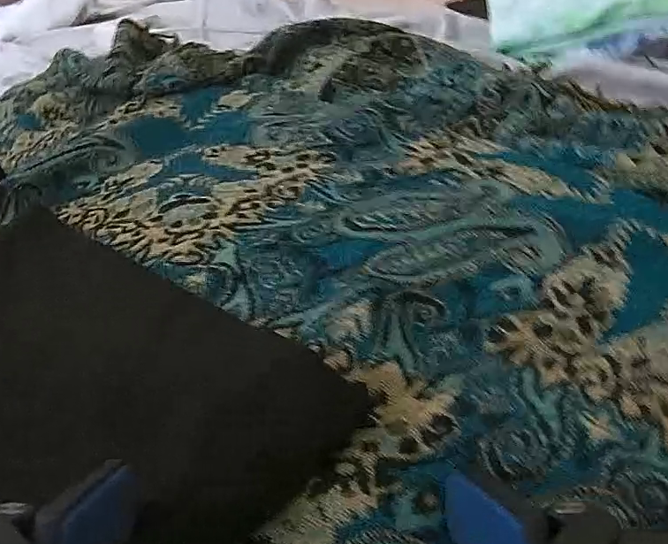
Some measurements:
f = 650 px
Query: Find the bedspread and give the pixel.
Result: <519, 280>
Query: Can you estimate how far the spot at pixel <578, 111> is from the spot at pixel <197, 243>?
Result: 209 millimeters.
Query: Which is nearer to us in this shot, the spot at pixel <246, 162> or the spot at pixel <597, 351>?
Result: The spot at pixel <597, 351>.
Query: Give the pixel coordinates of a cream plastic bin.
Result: I don't see the cream plastic bin anywhere in the frame.
